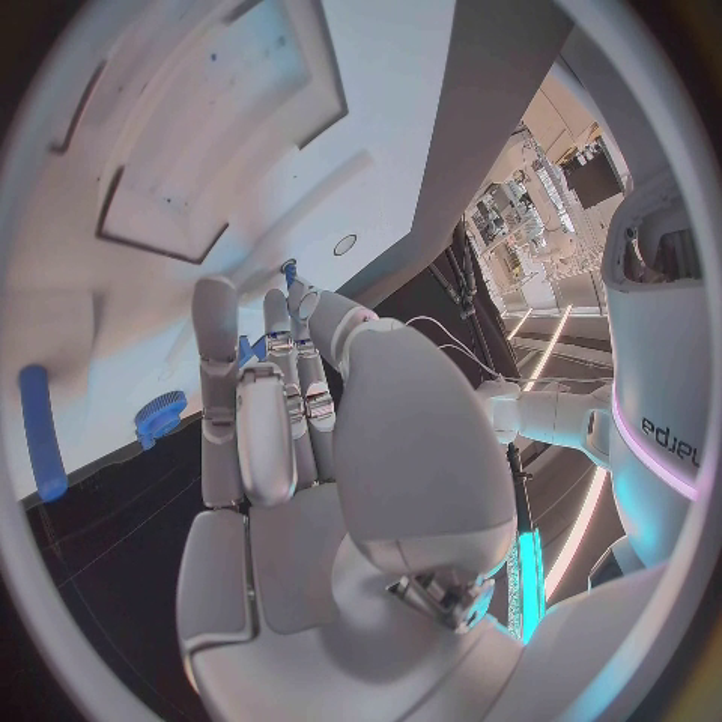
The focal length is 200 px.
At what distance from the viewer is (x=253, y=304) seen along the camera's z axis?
141 millimetres

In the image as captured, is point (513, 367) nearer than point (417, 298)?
No

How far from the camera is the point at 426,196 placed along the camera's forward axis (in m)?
0.17

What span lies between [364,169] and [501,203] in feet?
11.69

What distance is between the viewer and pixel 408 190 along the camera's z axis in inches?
5.63

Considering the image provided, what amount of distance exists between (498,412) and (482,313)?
1.19 metres

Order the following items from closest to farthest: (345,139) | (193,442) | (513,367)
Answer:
(345,139), (193,442), (513,367)

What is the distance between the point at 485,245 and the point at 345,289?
3.64 meters

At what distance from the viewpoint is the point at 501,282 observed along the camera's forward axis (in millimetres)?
2993

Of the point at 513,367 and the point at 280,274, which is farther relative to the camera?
the point at 513,367

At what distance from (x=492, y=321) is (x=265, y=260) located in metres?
1.68

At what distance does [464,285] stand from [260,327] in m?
0.67

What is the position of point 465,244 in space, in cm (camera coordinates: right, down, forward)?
(34.6, -28.9, 53.4)

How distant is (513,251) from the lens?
2607 mm

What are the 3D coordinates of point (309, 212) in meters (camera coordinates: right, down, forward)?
(-0.025, -0.065, 0.098)

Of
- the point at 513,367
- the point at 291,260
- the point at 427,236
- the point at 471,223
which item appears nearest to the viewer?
the point at 291,260

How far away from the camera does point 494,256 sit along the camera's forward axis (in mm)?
2942

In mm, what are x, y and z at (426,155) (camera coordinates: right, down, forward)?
(52, -118, 112)

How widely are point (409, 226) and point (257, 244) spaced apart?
0.629 feet

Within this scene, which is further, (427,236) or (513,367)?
(513,367)

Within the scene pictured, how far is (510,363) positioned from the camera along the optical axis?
136.4cm

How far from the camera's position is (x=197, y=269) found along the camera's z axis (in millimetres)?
78

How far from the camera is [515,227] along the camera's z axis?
2224mm
